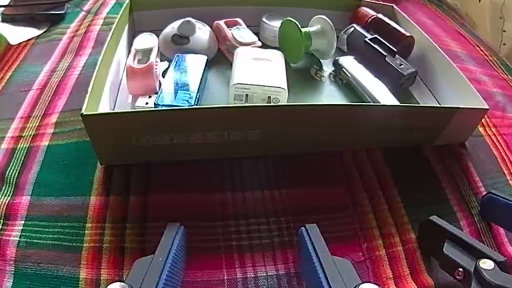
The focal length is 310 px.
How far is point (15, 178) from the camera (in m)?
0.139
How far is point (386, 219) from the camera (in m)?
0.138
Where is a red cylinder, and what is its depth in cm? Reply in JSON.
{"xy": [380, 30], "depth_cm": 21.6}
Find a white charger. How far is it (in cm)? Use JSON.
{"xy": [259, 77], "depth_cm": 16.7}
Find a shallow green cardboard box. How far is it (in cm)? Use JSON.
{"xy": [271, 134], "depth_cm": 14.3}
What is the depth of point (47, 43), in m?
0.230
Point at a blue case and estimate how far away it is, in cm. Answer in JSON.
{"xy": [182, 80], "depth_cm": 16.8}
